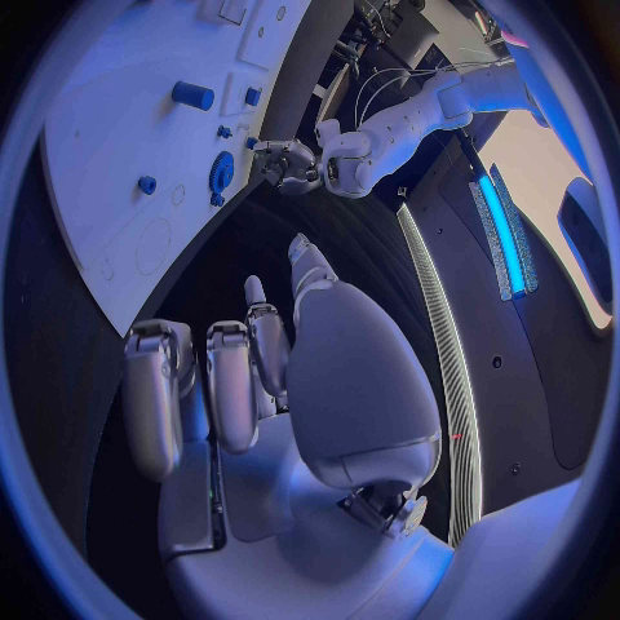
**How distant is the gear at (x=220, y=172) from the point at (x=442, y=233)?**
About 244.3 cm

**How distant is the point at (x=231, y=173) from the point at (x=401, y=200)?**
About 347.1 cm

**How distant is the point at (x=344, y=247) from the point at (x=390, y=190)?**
About 245.6 cm

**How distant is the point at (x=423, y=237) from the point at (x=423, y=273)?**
About 54.4 cm

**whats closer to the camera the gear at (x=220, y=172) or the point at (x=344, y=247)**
The gear at (x=220, y=172)

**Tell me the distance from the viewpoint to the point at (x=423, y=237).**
About 201.1 cm

